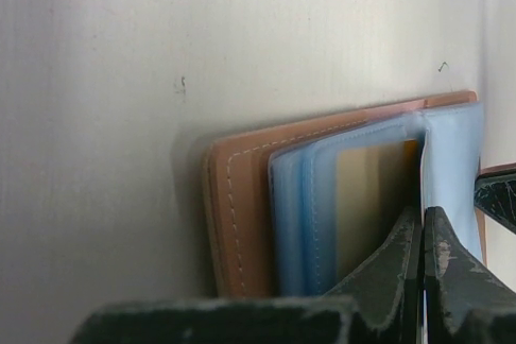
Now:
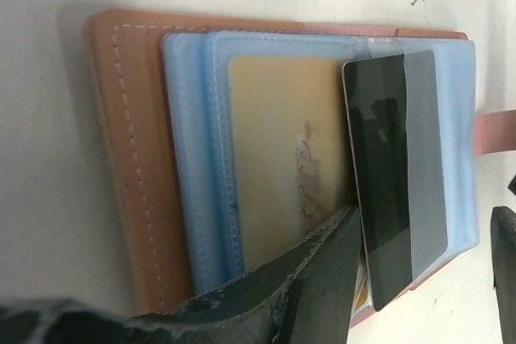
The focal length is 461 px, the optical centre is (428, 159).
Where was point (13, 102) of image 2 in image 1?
[137, 242]
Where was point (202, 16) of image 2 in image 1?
[283, 119]
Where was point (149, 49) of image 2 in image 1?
[248, 165]
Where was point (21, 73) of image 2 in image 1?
[144, 211]
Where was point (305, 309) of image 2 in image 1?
on the gripper
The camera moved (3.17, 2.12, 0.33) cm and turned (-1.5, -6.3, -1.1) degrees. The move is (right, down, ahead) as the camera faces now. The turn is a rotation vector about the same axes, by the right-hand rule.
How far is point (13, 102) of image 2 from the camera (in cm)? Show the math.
In image 1: (137, 242)
Lens distortion: too large to triangulate
Depth by eye: about 7.9 cm
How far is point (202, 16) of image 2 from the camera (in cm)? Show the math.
In image 1: (283, 119)
Lens distortion: small
With the camera's turn undone = (283, 119) rotated by (1.5, 6.3, 1.1) degrees = (338, 106)
Parallax in x = 338 - 202 = 136 px
Pixels from centre = 338 - 428 = -90 px
Depth = (focal length * move right - pixels from centre * move ahead) / parallax = (461 * 3.17 - (-90) * 0.33) / 136 = (1461.37 - (-29.7)) / 136 = 1491.07 / 136 = 11.0 cm
